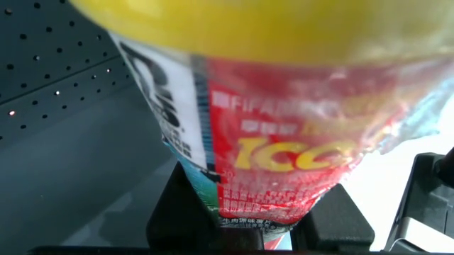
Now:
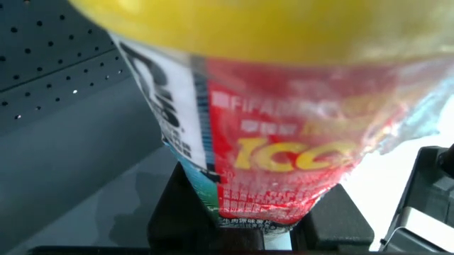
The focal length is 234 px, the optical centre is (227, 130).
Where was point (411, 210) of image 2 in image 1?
[410, 220]
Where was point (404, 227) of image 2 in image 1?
[404, 239]
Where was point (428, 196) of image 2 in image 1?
[425, 206]
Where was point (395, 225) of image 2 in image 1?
[395, 236]
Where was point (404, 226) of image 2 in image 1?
[404, 237]
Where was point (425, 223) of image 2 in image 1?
[424, 233]
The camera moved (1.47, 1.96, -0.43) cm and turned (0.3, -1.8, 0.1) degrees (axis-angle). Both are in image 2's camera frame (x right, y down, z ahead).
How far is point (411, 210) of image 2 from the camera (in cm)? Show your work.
Match in image 1: (410, 220)
Lens distortion: small
With the camera's turn undone = (410, 220) rotated by (-0.3, 1.8, -0.1) degrees = (423, 223)
Shift in y = 223 − 210 = 13 px
Pixels from centre = 223 − 130 = 93 px
Depth = (focal length × move down − pixels from centre × move ahead) ÷ shift = (234 × 1.96 − 93 × (-0.43)) ÷ 13 = (458.64 − (-39.99)) ÷ 13 = 498.63 ÷ 13 = 38.4 cm
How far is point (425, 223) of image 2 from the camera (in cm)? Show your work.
Match in image 1: (424, 233)
Lens distortion: small
With the camera's turn undone = (424, 233) rotated by (-0.3, 1.8, -0.1) degrees = (438, 237)
Shift in y = 237 − 223 = 14 px
Pixels from centre = 237 − 130 = 107 px
Depth = (focal length × move down − pixels from centre × move ahead) ÷ shift = (234 × 1.96 − 107 × (-0.43)) ÷ 14 = (458.64 − (-46.01)) ÷ 14 = 504.65 ÷ 14 = 36.0 cm
